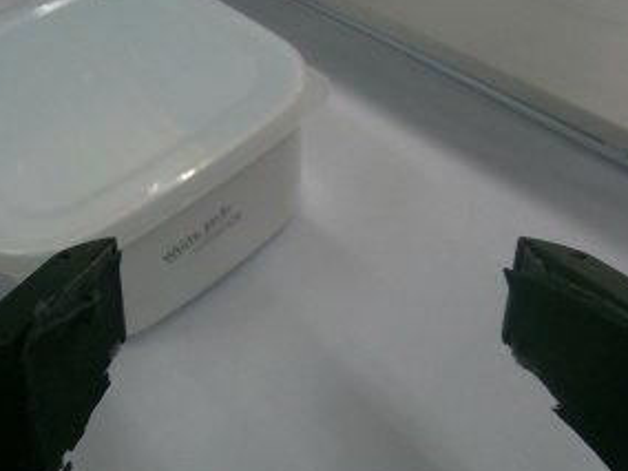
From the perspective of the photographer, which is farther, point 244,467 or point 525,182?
point 525,182

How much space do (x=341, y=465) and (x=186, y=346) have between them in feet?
0.212

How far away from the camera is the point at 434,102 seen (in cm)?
23.7

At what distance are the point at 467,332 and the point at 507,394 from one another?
0.023 m

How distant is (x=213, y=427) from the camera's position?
0.150 meters

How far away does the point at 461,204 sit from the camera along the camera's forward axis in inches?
7.92

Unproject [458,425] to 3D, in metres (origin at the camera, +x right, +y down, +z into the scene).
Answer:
(0.044, 0.059, 0.151)

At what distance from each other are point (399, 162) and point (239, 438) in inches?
5.17

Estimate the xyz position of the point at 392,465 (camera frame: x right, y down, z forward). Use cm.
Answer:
(2.3, 6.8, 14.5)

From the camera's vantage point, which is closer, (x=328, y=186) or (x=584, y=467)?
(x=584, y=467)

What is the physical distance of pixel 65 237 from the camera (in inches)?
4.52

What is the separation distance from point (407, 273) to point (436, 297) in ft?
0.045

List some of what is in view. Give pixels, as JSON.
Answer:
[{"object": "container", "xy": [105, 147]}]

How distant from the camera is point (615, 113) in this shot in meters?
0.207

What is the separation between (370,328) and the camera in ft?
0.559

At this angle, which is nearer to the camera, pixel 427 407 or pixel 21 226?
pixel 21 226

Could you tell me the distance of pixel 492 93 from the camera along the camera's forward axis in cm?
23.4

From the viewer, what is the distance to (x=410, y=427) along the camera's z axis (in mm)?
151
